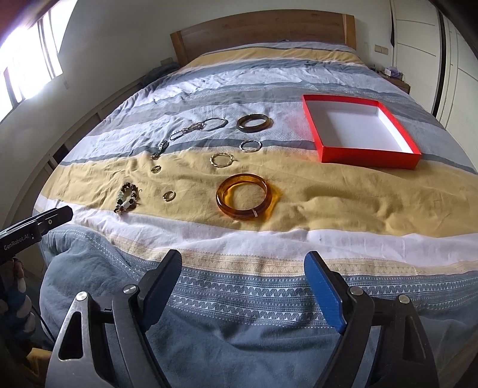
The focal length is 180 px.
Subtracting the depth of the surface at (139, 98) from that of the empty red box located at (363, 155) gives -65.5 centimeters.
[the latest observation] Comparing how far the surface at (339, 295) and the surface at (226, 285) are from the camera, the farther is the surface at (226, 285).
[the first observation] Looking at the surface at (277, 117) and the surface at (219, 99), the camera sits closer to the surface at (277, 117).
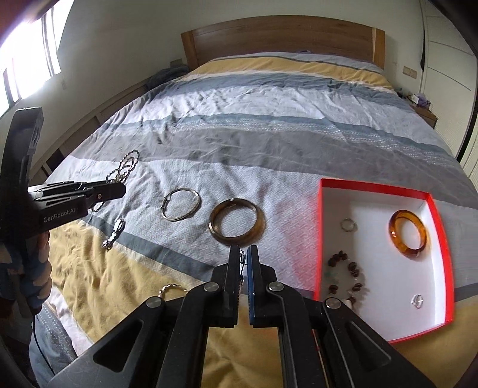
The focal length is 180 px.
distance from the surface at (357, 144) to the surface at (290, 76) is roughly 74.8 centimeters
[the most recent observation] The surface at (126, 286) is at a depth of 19.9 centimeters.
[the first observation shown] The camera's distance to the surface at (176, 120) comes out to 46.4 centimeters.
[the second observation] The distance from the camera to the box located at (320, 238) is 18.3 centimeters.
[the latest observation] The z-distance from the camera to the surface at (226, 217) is 26.4 centimeters.
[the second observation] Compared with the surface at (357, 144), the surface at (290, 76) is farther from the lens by 48.0 centimeters.
